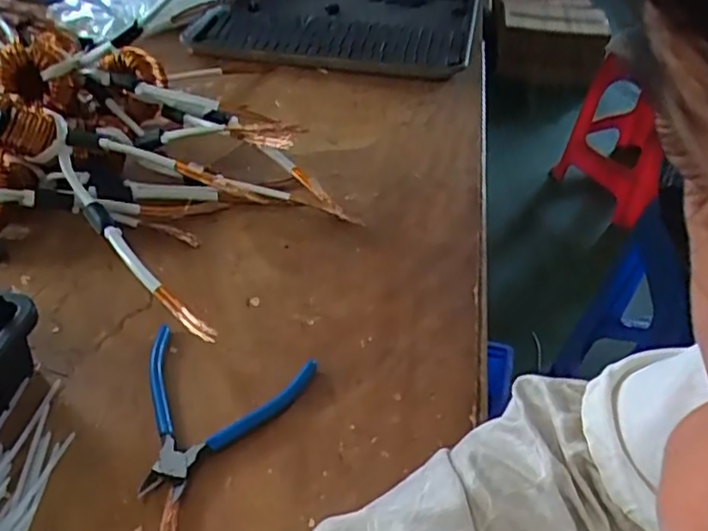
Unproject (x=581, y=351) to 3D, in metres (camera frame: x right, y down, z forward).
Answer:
(0.479, 0.183, 1.420)

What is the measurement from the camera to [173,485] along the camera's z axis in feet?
1.373

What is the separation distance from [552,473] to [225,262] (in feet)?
1.088

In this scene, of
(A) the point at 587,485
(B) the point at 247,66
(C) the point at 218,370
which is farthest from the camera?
(B) the point at 247,66

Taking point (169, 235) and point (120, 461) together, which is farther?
point (169, 235)

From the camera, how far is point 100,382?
19.15 inches

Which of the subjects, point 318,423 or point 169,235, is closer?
point 318,423

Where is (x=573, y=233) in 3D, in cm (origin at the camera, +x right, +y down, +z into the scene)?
(63.4, -9.3, 194.6)

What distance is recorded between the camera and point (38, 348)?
0.506m

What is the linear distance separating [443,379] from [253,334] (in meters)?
0.153

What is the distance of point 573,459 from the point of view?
386mm

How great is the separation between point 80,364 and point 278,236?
0.700 feet

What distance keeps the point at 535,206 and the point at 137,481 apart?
1735mm

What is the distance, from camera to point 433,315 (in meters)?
0.567

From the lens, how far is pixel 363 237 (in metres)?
0.630

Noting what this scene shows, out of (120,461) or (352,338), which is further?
(352,338)

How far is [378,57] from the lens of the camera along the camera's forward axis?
0.938 meters

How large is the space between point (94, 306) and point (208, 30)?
24.13 inches

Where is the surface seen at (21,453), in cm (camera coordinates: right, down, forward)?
(-22.3, 12.6, 42.9)

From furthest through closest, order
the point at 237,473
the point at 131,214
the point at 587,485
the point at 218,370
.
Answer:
1. the point at 131,214
2. the point at 218,370
3. the point at 237,473
4. the point at 587,485

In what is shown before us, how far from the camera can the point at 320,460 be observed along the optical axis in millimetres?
445

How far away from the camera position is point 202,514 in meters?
0.410

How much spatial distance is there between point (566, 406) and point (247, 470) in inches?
8.18
